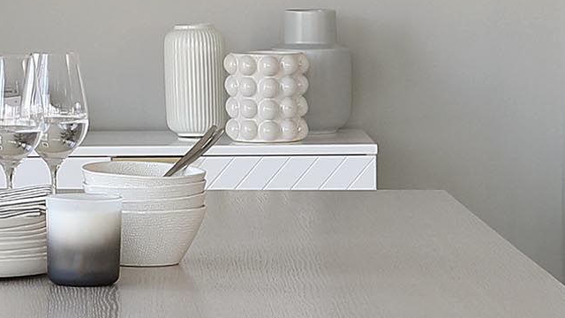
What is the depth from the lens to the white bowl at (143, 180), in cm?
225.4
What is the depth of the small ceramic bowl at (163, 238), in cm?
226.2
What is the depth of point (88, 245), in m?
2.094
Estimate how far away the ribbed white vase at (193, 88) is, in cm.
442.2
